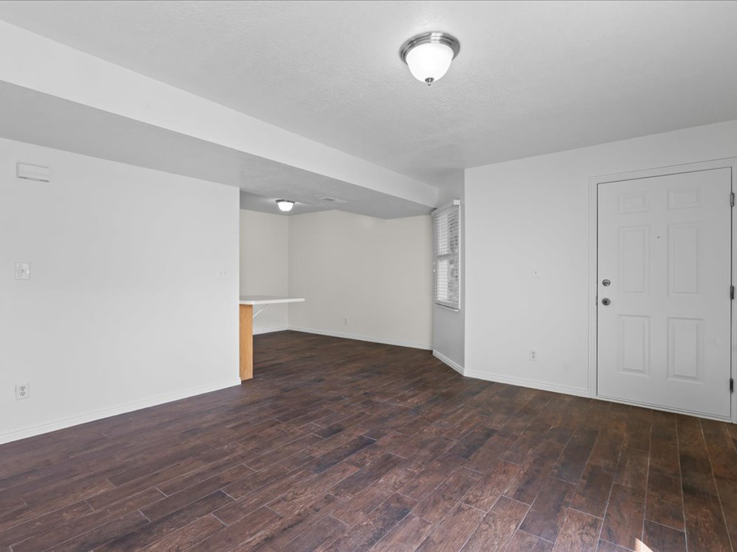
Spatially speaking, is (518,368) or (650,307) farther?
(518,368)

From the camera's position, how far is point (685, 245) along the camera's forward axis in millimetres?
3467

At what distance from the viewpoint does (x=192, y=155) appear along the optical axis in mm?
3075

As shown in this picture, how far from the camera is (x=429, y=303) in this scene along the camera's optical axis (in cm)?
629

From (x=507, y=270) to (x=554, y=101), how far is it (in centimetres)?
197

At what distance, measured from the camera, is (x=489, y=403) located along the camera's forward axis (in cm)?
372

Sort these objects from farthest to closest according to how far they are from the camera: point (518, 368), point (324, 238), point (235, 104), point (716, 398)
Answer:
1. point (324, 238)
2. point (518, 368)
3. point (716, 398)
4. point (235, 104)

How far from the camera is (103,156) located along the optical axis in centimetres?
316

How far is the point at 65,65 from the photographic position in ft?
6.80

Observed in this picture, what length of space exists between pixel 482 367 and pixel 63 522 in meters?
3.92

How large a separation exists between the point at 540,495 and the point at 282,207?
5219mm

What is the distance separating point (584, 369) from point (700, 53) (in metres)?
2.82

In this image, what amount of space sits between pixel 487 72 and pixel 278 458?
2864 mm

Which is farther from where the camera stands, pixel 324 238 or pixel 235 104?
pixel 324 238

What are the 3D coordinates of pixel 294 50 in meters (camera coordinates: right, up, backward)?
(-0.42, 1.27, -2.15)

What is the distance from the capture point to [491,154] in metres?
4.09

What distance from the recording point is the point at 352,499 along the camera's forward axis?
6.99ft

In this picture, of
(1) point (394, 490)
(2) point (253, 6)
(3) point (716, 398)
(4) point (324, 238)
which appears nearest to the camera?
(2) point (253, 6)

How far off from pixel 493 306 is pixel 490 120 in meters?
2.13

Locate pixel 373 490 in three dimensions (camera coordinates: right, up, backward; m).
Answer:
(0.03, -1.24, -2.22)

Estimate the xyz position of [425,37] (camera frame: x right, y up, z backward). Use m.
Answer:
(0.30, 1.26, -2.04)

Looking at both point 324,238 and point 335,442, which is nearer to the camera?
point 335,442

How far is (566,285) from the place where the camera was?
403cm
